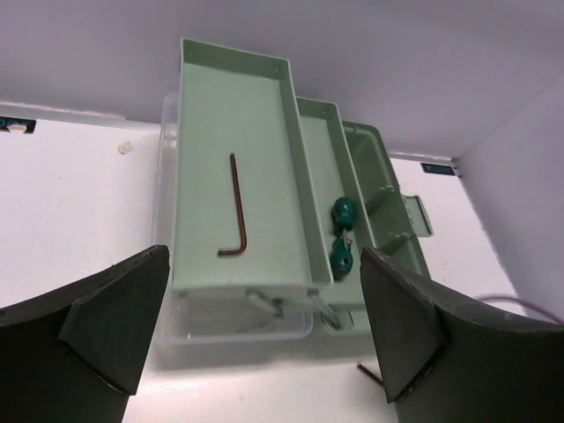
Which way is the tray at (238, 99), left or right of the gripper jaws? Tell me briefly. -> I'd say left.
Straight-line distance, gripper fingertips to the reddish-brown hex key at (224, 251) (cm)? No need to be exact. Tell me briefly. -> The fingertips are 24 cm from the reddish-brown hex key at (224, 251).
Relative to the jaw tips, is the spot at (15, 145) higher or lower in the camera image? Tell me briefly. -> The spot at (15, 145) is higher in the camera image.
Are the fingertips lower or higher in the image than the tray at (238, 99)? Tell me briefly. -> The fingertips are lower in the image.
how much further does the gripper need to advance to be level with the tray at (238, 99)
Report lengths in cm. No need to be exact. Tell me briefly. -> About 38 cm along the axis.
